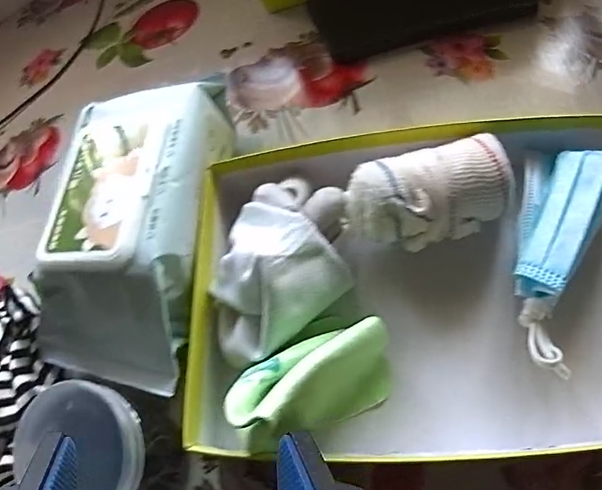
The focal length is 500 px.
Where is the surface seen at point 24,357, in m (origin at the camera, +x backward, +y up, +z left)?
(-0.250, -0.063, 0.156)

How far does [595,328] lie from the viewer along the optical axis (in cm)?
21.4

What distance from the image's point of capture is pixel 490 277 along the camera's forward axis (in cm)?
23.8

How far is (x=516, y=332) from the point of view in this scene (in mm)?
224

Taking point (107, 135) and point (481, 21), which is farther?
point (481, 21)

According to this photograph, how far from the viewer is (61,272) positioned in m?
0.232

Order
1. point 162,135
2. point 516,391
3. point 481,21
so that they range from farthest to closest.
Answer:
point 481,21, point 162,135, point 516,391

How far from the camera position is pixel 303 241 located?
0.738 feet

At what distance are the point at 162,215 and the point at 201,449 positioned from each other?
0.363 feet

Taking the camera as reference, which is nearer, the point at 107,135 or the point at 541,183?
the point at 541,183

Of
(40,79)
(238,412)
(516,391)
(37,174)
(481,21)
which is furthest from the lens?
(40,79)

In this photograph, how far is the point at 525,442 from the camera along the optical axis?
0.201 m

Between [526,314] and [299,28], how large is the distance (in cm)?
25.8

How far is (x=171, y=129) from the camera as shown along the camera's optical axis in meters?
0.255

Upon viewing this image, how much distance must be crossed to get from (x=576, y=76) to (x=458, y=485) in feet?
0.826

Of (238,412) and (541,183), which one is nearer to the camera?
(238,412)

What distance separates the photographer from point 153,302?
0.226 metres

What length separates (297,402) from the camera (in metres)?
0.188

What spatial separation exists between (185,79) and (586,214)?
0.288m

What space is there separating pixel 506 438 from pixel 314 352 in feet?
0.332

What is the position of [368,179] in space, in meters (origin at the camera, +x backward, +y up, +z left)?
(-0.224, 0.029, -0.031)

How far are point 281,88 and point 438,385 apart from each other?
21.4cm

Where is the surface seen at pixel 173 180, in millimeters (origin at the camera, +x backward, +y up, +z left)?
(-243, 33, 62)
